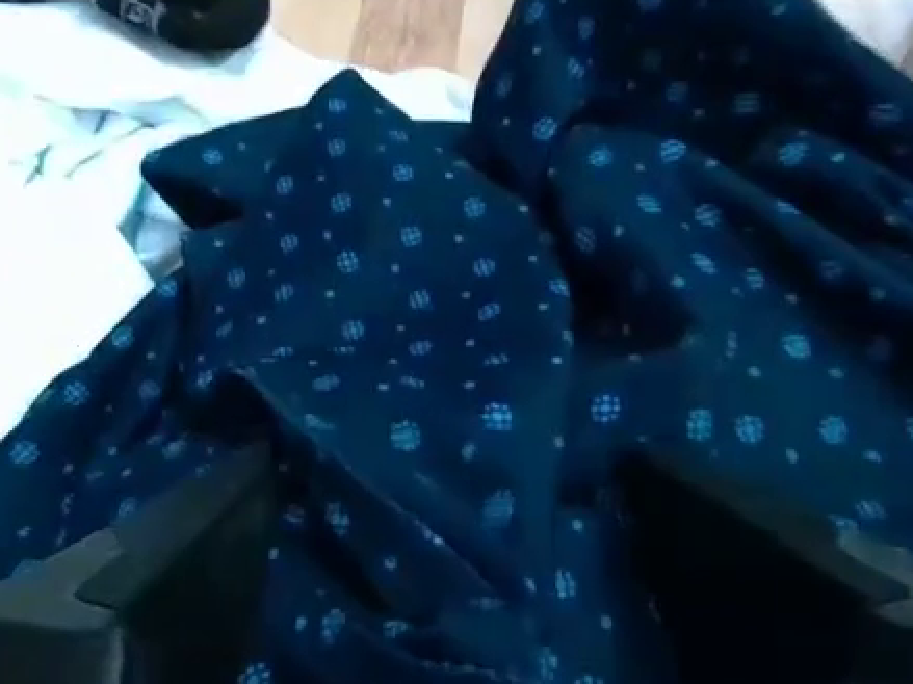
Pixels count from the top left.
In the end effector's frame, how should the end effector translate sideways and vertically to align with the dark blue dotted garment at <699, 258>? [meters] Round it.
The sideways and vertical offset from the gripper's axis to the dark blue dotted garment at <699, 258> is 0.05 meters right and 0.03 meters up.
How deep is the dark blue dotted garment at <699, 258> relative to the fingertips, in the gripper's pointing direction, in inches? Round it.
1 inch more.
